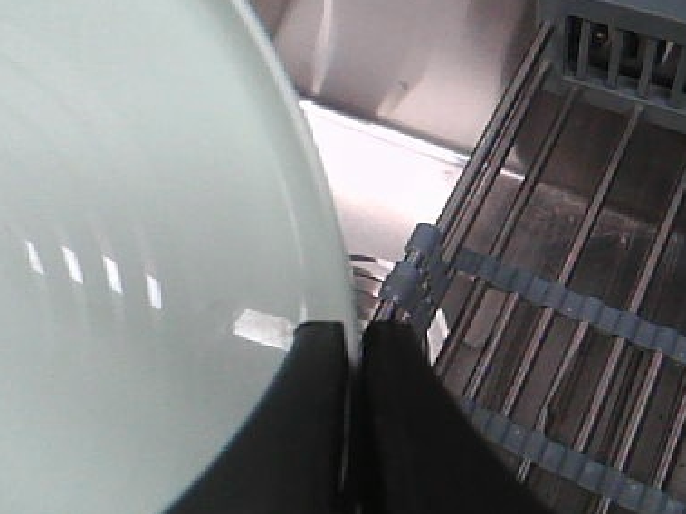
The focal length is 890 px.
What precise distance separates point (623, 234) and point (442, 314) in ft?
0.367

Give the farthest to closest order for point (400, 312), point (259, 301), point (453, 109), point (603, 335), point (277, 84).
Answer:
point (453, 109) > point (603, 335) > point (400, 312) > point (259, 301) > point (277, 84)

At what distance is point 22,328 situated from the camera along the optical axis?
0.603 ft

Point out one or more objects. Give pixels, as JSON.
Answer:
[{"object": "drying rack", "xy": [666, 283]}]

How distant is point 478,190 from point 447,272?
4.4 centimetres

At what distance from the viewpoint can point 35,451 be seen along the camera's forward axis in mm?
182

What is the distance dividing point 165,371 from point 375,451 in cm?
8.5

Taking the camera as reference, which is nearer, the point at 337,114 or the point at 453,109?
the point at 453,109

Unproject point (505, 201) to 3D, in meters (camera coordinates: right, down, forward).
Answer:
(0.084, -0.028, 0.463)

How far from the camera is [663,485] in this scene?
0.394 m

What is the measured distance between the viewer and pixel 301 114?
5.27 inches

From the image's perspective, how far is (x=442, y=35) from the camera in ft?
1.726

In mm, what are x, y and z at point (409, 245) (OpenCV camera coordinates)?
(30, -5, 399)

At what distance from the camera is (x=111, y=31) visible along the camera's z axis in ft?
0.557

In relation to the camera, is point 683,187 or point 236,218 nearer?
point 236,218

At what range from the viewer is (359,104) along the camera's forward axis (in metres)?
0.642

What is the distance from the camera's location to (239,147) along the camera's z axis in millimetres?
155

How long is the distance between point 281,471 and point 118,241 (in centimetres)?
10.5
